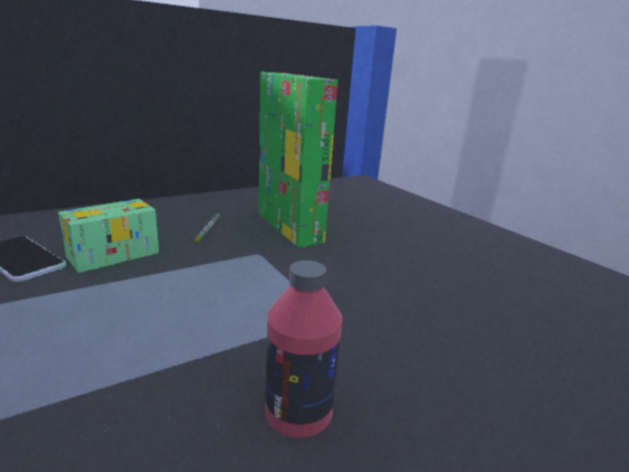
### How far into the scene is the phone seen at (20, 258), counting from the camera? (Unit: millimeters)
Roughly 623 millimeters

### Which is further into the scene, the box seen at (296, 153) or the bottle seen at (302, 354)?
The box

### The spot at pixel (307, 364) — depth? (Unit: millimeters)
Roughly 340 millimeters

